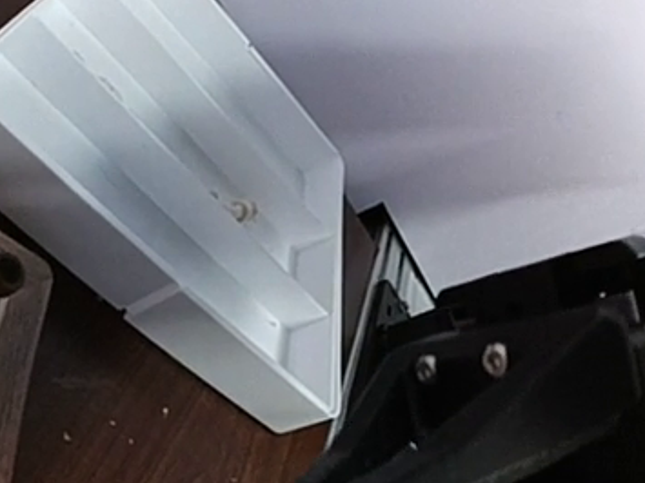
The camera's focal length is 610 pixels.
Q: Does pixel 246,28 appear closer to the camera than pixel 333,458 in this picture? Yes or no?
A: No
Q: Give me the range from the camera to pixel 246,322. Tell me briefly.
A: Its depth is about 37.4 centimeters.
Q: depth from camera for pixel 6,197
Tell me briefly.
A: 23.8 centimeters from the camera.
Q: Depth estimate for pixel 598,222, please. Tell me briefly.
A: About 66.2 centimeters from the camera.
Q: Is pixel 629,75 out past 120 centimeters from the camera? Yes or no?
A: No
